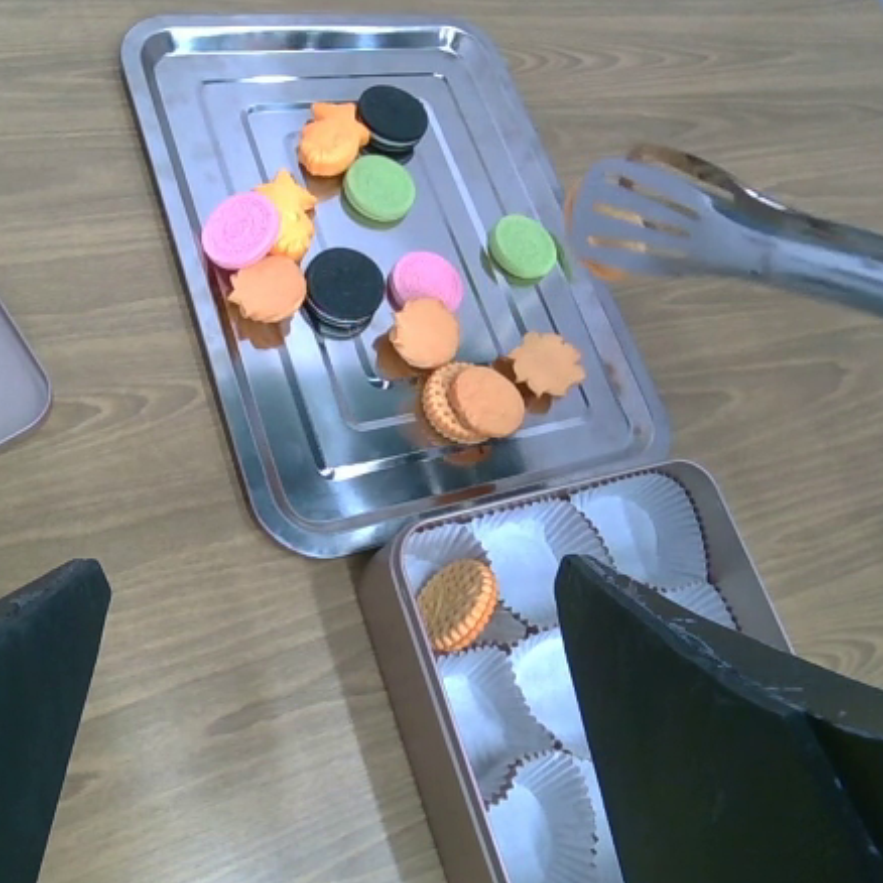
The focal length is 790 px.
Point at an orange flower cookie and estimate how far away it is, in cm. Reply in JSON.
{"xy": [547, 361], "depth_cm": 45.7}
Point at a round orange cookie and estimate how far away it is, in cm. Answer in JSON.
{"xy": [426, 327], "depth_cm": 43.8}
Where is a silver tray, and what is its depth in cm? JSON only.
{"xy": [337, 462], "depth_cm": 41.5}
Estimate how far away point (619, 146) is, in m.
0.558
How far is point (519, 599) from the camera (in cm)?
38.5
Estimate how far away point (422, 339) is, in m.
0.436
